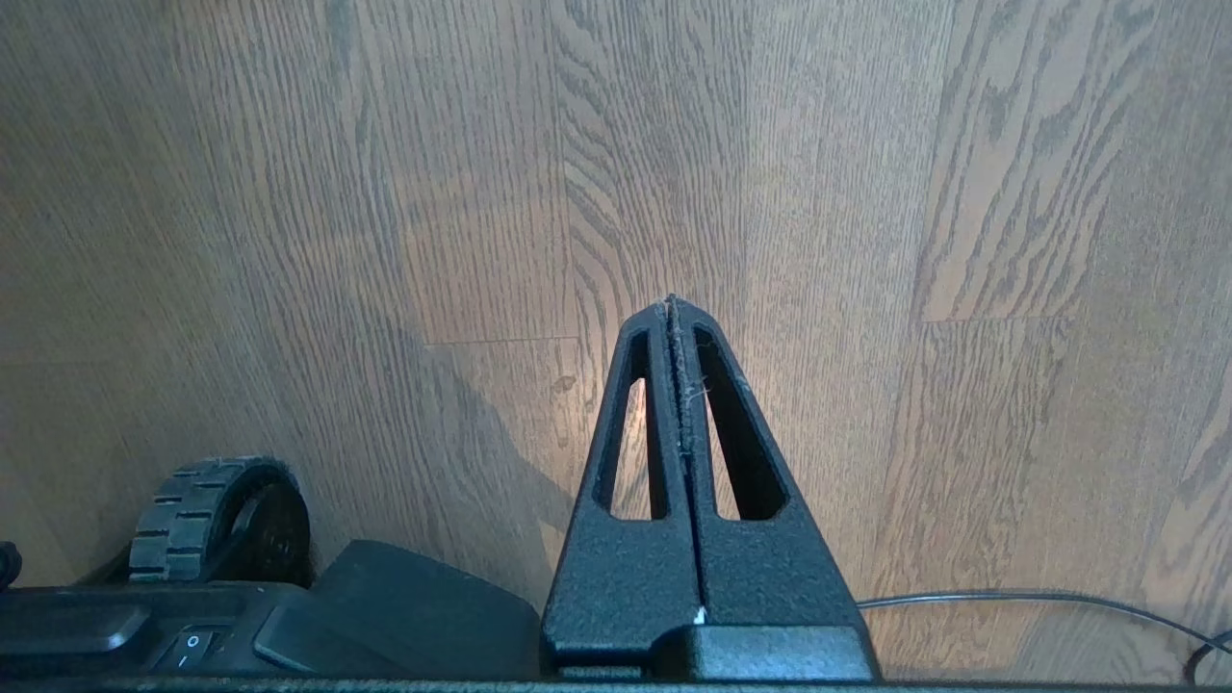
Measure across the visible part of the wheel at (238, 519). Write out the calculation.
True size ≈ 12.2 cm
Edges: (140, 518), (307, 520)
Apparent size = √((307 − 140)² + (520 − 518)²) = 167 px
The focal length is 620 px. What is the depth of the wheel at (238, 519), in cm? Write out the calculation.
Depth = focal length × true size ÷ apparent size = 620 × 12.2 ÷ 167 = 45.3 cm
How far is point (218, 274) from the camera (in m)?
0.47
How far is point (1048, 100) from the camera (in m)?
0.40
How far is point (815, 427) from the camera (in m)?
0.50
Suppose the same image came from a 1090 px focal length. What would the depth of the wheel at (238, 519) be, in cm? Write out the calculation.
Depth = focal length × true size ÷ apparent size = 1090 × 12.2 ÷ 167 = 79.6 cm
